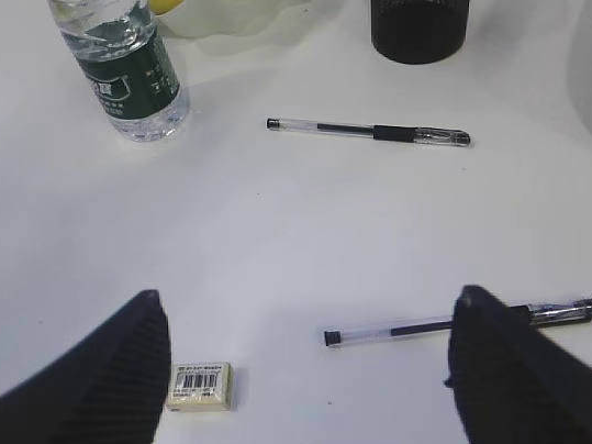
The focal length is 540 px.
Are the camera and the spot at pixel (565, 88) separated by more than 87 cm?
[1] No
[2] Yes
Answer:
[1]
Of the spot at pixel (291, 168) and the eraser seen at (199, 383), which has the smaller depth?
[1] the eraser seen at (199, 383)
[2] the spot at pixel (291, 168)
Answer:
[1]
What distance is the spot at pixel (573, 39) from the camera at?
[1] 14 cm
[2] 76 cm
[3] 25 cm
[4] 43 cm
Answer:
[4]
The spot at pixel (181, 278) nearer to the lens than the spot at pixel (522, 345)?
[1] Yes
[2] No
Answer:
[2]
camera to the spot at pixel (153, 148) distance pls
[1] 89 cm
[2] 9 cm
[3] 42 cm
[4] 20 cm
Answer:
[3]
